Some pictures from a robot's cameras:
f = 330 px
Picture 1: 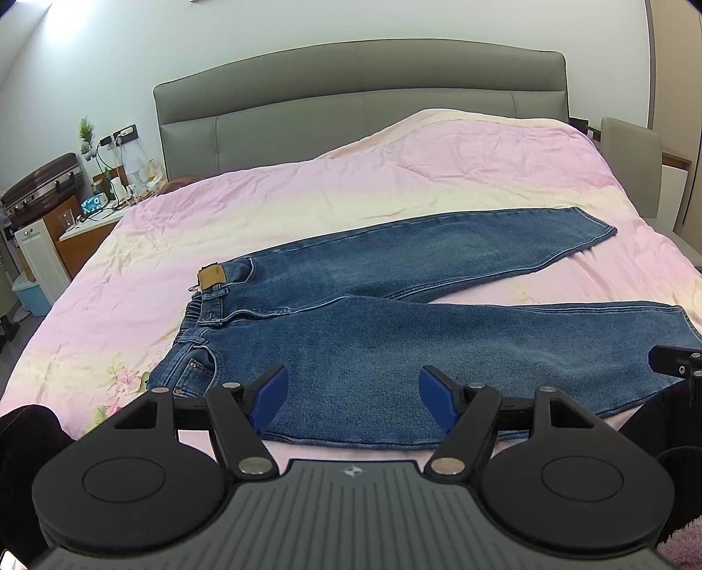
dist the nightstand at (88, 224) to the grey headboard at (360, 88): 1440 millimetres
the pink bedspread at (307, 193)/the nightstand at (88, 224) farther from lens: the nightstand
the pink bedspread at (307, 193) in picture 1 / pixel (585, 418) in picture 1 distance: 791 millimetres
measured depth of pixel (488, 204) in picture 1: 707 millimetres
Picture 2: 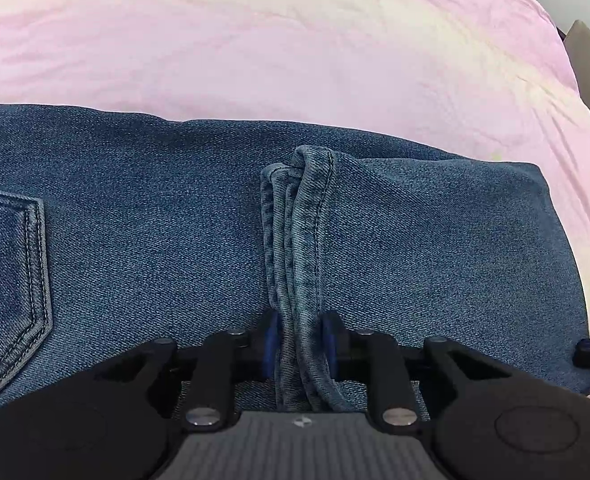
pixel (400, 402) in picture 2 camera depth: 63 millimetres
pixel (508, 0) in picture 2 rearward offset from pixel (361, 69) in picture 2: 240 millimetres
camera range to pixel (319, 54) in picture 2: 274 millimetres
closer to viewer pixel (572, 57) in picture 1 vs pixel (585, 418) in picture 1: pixel (585, 418) in picture 1
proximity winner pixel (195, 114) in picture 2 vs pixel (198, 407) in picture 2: pixel (198, 407) in picture 2
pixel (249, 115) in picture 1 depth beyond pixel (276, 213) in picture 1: 405 millimetres
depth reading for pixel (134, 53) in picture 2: 216 millimetres
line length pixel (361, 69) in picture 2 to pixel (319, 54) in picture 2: 43 millimetres
